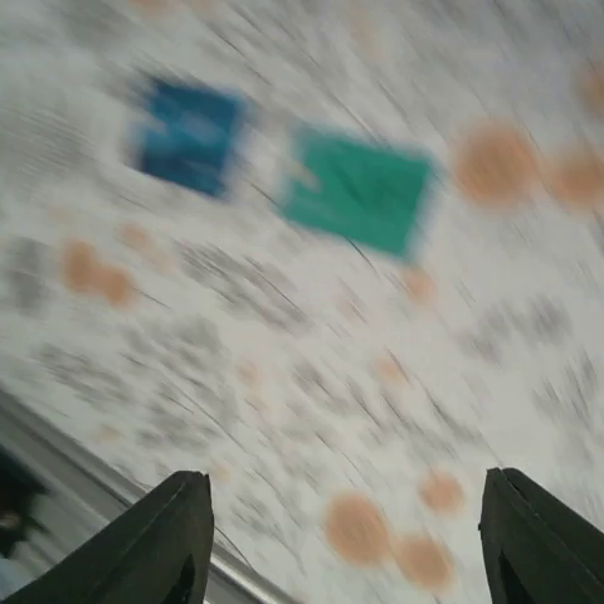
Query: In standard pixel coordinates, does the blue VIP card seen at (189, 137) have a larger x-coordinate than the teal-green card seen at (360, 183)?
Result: no
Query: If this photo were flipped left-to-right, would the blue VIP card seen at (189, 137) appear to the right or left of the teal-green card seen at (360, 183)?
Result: right
